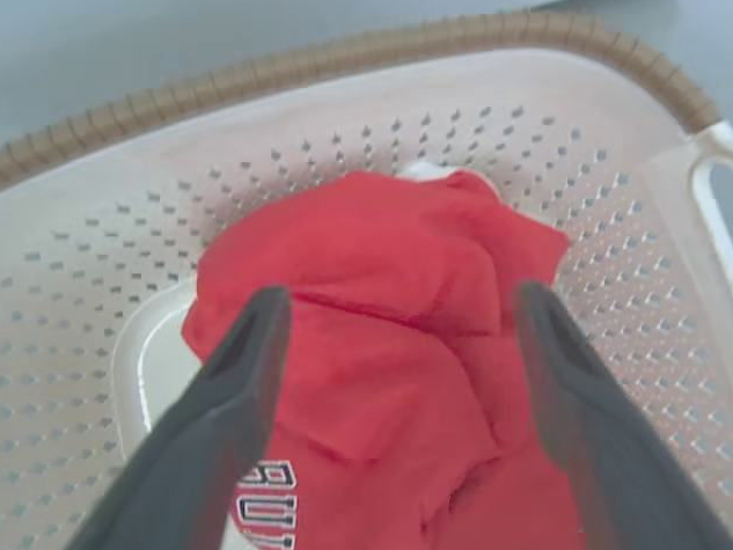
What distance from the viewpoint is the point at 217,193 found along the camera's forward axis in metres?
0.252

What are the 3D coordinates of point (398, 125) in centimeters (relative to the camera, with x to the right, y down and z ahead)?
(1.3, -6.1, 23.2)

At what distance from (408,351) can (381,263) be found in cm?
3.5

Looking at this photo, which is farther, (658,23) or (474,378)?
(658,23)

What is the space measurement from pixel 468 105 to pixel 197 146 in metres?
0.105

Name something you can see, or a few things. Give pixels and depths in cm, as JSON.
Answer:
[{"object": "clothes", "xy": [383, 375], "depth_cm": 21.8}, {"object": "cream basket", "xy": [27, 271], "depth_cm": 22.9}]

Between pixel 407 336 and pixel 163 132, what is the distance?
114mm

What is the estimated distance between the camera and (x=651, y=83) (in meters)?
0.194

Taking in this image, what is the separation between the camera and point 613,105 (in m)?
0.210

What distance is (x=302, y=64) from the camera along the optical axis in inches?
7.50

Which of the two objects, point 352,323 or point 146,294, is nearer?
point 352,323

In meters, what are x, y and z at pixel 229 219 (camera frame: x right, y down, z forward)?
(-0.065, -0.026, 0.277)

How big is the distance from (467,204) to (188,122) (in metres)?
0.109

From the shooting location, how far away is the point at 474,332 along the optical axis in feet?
0.761

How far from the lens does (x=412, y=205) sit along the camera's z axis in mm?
227

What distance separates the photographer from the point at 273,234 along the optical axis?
0.229 m

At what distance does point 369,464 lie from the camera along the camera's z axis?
217 millimetres
